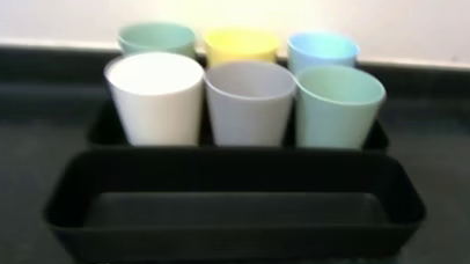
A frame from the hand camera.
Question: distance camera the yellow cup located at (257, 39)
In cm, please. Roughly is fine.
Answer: Approx. 44 centimeters

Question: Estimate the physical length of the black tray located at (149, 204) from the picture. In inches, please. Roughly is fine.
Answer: Approx. 10 inches

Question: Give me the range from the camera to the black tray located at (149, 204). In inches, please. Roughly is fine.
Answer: Approx. 12 inches

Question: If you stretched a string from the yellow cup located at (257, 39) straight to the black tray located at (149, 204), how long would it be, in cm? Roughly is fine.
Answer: Approx. 24 centimeters

